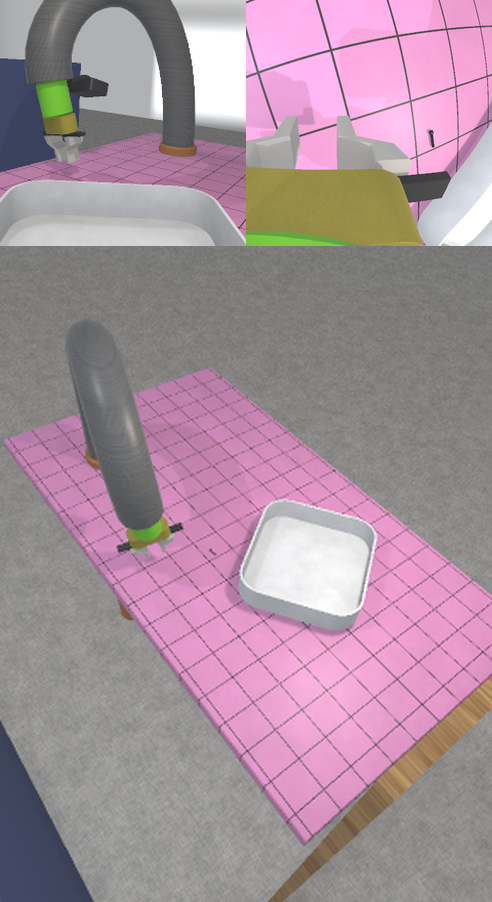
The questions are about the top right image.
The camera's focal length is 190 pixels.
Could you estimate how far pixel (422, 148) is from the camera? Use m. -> about 0.182 m
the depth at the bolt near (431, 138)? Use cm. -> about 17.9 cm
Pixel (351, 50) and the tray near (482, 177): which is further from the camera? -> the tray near (482, 177)
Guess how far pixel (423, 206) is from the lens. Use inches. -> about 8.3 in
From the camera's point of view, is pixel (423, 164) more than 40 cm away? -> no
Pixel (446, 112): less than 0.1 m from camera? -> no
